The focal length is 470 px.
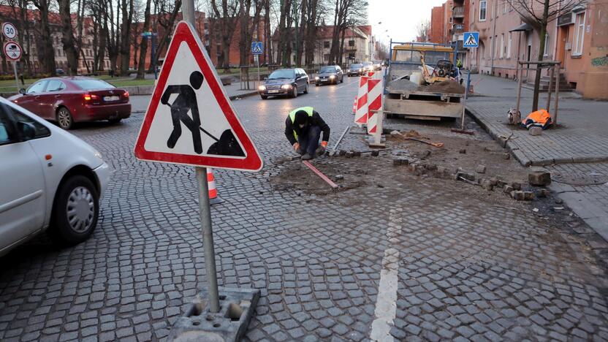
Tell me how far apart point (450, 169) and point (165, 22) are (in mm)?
40870

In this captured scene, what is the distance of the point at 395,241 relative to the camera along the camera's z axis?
462 cm

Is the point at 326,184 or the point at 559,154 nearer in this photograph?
the point at 326,184

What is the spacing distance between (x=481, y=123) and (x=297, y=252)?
10.5 m

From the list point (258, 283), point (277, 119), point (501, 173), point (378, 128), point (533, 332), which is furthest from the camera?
point (277, 119)

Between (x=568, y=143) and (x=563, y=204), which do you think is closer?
(x=563, y=204)

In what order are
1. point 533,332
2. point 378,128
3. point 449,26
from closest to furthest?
point 533,332
point 378,128
point 449,26

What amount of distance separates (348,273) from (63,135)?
10.1 feet

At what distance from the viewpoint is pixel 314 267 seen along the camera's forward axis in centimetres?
403

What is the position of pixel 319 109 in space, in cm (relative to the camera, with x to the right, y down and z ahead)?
(59, -230, 1772)

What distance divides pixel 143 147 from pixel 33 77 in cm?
4539

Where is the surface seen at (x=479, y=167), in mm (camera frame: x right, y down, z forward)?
(2825, -53, 7559)

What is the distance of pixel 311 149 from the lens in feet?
26.7

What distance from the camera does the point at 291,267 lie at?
4055 millimetres

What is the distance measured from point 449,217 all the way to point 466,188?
4.65 ft

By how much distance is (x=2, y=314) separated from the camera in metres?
3.39

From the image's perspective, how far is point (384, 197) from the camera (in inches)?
242

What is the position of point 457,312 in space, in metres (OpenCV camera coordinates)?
(1.09, 1.00, 3.33)

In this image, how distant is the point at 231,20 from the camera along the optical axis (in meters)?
49.0

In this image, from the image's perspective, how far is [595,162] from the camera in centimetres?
820

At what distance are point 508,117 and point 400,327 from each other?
1100cm

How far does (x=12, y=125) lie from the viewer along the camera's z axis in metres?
4.02

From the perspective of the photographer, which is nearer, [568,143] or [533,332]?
[533,332]
